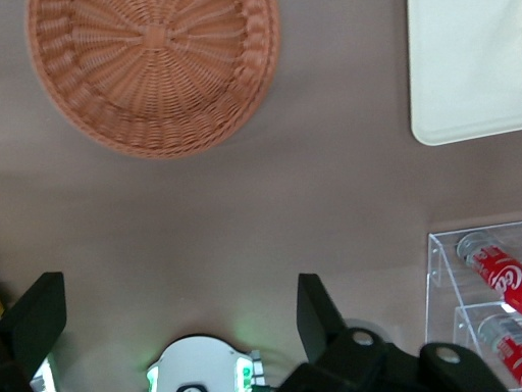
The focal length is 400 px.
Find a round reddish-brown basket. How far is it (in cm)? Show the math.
Pixel: (153, 16)
Edges: (27, 30), (278, 30)
Apparent size = 278 - 27 = 251 px
Real size: about 28.8 cm
Depth = focal length * real size / apparent size = 400 * 28.8 / 251 = 45.9 cm
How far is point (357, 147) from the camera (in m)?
0.556
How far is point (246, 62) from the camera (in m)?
0.490
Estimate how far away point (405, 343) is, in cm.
68.7
